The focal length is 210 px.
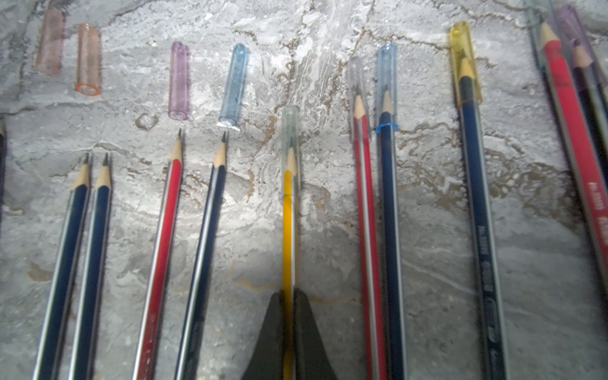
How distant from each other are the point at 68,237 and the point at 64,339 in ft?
0.151

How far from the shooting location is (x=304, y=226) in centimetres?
10.6

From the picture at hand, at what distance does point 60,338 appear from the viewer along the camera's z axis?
102 mm

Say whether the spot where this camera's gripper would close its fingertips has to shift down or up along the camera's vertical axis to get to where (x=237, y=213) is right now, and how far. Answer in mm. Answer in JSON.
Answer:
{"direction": "up", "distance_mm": 37}

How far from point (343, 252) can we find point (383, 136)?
5.8cm

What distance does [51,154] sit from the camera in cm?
12.8

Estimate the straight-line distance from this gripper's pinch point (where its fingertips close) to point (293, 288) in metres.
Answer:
0.007

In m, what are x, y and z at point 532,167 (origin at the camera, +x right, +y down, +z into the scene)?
(0.114, -0.008, 0.102)

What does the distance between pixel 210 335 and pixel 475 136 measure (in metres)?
0.154

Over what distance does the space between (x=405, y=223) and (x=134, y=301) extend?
137 millimetres

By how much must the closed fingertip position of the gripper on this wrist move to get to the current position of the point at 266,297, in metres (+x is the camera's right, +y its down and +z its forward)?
(-0.014, -0.002, 0.005)

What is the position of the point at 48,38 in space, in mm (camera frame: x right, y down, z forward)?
(-174, -97, 150)

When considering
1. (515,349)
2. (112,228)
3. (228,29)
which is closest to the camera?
(515,349)

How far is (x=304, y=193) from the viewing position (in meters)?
0.109

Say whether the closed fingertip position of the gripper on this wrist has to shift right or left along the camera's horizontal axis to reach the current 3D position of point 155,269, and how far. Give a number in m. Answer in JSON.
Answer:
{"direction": "left", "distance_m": 0.069}

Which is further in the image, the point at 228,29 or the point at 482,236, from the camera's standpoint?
the point at 228,29

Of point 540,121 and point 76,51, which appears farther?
point 76,51

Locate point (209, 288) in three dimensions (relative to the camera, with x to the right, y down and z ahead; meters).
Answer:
(-0.041, 0.046, 0.103)

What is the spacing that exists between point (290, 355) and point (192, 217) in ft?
0.257

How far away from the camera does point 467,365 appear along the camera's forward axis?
3.46 inches

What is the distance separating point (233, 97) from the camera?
124 mm

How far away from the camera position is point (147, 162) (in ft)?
0.397

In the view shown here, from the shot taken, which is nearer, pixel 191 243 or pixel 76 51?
pixel 191 243

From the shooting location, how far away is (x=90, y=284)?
107 mm

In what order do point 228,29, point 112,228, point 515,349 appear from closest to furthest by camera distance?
point 515,349, point 112,228, point 228,29

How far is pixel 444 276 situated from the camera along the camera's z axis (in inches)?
3.76

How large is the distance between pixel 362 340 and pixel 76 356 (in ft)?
0.432
